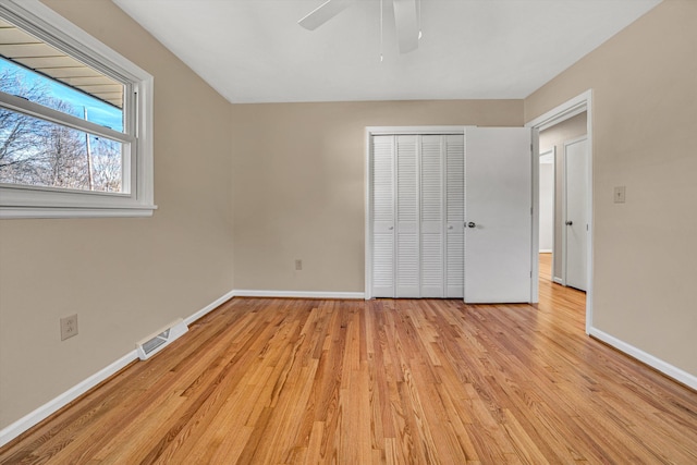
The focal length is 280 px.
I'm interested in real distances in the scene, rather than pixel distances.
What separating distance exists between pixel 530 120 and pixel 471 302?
215 centimetres

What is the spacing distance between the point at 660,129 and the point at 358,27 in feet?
6.94

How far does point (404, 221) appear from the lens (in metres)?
3.40

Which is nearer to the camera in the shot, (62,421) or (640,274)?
(62,421)

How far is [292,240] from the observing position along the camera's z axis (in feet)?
11.3

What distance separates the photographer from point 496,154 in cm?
317

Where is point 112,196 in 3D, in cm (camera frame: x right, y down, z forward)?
(-155, -24, 187)

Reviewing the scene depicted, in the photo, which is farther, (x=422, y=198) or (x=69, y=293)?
(x=422, y=198)

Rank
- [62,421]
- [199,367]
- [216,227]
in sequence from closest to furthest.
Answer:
[62,421], [199,367], [216,227]

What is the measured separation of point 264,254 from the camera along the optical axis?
3471 mm

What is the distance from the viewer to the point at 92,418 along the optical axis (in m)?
1.41

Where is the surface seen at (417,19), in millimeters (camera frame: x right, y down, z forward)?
(405, -1251, 1665)

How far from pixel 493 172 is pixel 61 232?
3634 mm

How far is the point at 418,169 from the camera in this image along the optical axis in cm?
335

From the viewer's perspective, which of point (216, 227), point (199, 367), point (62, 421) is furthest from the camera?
point (216, 227)

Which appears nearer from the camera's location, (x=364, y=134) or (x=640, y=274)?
(x=640, y=274)

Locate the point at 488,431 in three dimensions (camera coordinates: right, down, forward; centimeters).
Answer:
(65, 92, 132)

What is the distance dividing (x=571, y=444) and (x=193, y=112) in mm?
3494

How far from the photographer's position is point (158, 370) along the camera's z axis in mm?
1843

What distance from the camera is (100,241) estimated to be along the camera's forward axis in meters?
1.74

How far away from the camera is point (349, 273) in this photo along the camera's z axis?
3.43 m

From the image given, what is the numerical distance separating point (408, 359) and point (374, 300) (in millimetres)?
1441

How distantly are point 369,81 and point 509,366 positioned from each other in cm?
274
